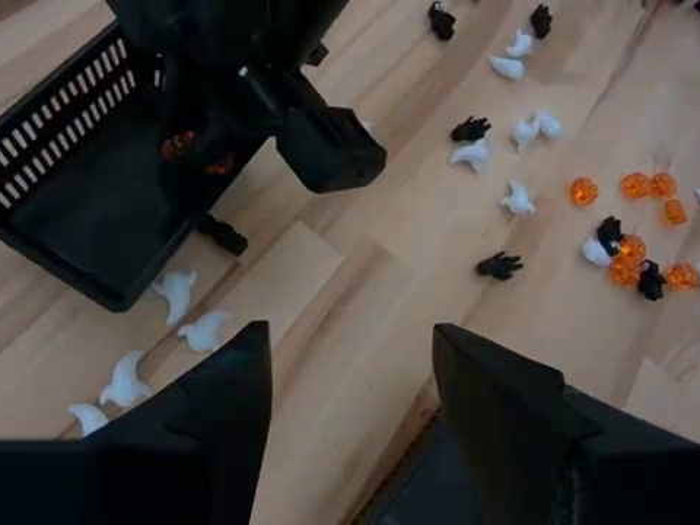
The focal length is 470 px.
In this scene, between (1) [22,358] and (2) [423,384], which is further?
(2) [423,384]

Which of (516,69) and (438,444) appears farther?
(516,69)

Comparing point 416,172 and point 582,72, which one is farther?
point 582,72

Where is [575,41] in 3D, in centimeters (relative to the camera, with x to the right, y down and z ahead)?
(22.5, -22.2, 48.7)

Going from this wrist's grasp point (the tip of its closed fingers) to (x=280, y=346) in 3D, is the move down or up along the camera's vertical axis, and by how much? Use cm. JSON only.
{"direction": "down", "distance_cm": 3.3}

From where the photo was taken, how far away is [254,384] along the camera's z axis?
0.268 feet

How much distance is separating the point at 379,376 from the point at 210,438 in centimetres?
25.8

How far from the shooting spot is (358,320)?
1.038 ft

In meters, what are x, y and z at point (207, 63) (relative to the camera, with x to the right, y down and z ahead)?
(-0.058, -0.082, 0.190)

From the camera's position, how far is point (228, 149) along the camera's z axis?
25.5cm

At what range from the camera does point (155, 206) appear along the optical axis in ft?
0.967

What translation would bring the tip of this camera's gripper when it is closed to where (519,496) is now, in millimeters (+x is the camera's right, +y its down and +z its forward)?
(23, 16, -36)

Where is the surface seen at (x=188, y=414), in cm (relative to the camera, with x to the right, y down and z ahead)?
(-2.2, 2.1, 6.3)

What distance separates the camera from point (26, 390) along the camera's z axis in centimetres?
24.1

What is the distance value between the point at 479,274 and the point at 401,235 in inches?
2.61

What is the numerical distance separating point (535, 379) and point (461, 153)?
12.90 inches

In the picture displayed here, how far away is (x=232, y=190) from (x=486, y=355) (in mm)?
261

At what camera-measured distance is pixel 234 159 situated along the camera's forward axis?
0.879 feet

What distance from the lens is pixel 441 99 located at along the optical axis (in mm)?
404

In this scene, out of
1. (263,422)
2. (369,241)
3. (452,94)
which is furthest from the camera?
(452,94)

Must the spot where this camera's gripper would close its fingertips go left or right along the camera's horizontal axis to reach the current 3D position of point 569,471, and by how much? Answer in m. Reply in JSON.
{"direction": "right", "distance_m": 0.025}

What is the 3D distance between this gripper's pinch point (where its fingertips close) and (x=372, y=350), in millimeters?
207

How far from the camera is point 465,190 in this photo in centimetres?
38.1

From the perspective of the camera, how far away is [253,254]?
30.8 cm

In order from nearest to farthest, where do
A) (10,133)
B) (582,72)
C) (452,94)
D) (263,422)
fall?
1. (263,422)
2. (10,133)
3. (452,94)
4. (582,72)

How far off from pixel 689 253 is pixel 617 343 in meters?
0.132

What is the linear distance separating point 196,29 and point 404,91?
25.3 centimetres
